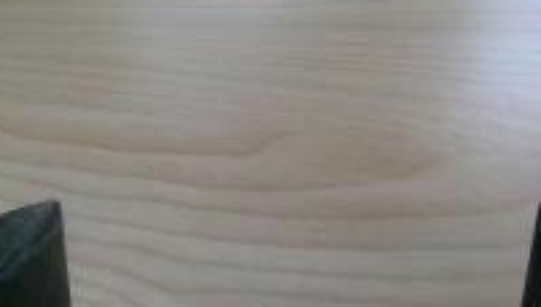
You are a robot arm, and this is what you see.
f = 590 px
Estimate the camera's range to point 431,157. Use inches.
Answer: 7.1
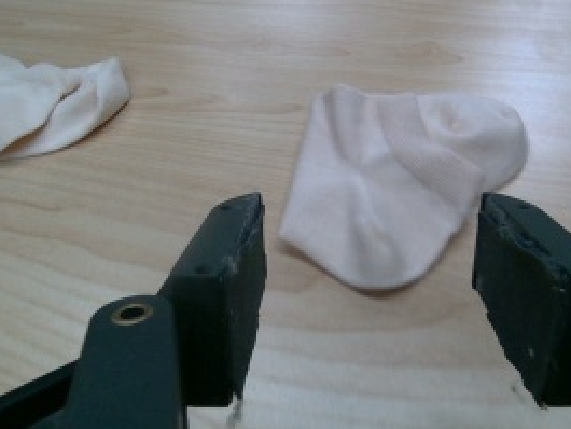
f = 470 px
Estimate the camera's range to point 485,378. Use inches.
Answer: 5.8
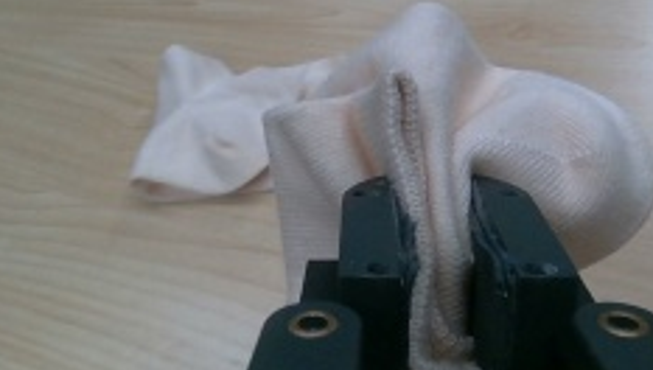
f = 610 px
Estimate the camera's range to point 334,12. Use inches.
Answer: 13.8
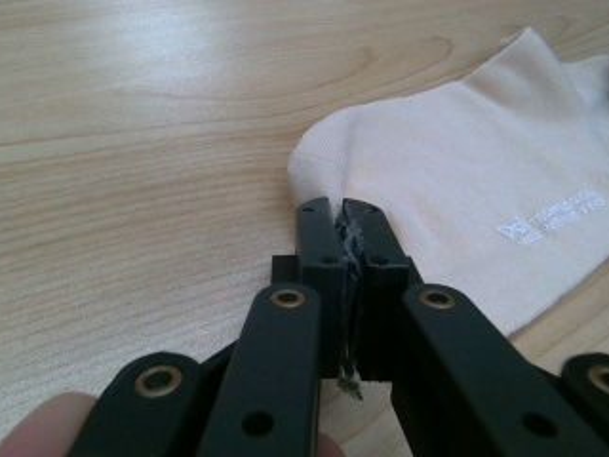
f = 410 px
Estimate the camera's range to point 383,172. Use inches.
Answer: 5.0
